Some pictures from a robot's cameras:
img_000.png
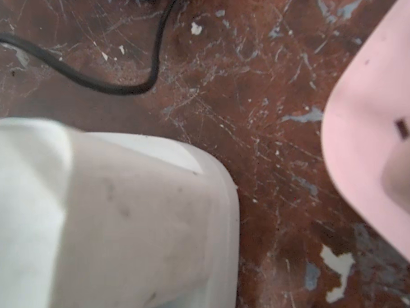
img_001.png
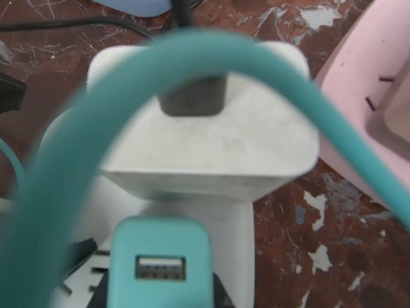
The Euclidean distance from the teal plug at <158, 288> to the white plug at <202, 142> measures 3.4 centimeters.
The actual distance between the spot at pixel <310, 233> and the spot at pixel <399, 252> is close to 3.9 centimeters.
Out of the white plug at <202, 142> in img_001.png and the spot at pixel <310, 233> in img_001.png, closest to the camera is the white plug at <202, 142> in img_001.png.
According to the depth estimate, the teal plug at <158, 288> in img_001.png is 6.9 centimeters from the camera.
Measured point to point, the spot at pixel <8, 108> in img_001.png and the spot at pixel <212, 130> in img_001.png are 11.5 centimeters apart.
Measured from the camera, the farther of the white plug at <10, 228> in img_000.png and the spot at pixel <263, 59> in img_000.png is the spot at pixel <263, 59> in img_000.png.
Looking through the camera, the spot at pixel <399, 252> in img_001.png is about 15.1 centimeters away.
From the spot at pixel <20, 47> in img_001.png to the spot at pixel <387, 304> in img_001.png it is 23.7 centimeters.
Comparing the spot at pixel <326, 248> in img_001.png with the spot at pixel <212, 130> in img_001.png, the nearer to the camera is the spot at pixel <212, 130> in img_001.png.
